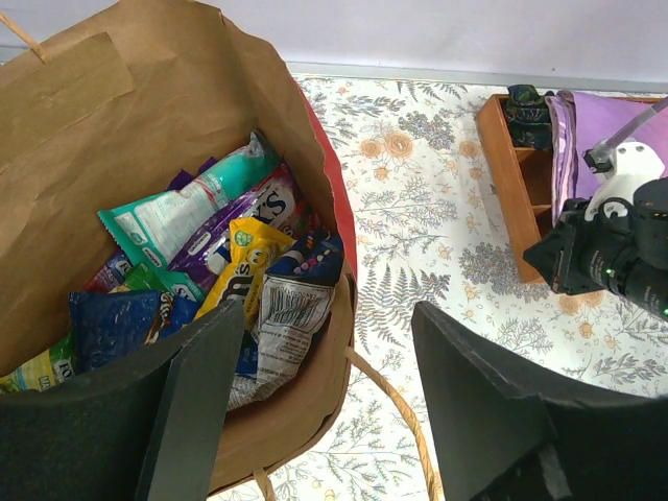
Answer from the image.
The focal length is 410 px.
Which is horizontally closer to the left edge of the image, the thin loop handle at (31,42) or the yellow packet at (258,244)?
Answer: The thin loop handle
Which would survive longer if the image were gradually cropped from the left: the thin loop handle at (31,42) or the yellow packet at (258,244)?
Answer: The yellow packet
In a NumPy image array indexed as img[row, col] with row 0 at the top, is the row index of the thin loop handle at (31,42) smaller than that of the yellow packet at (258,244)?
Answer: Yes
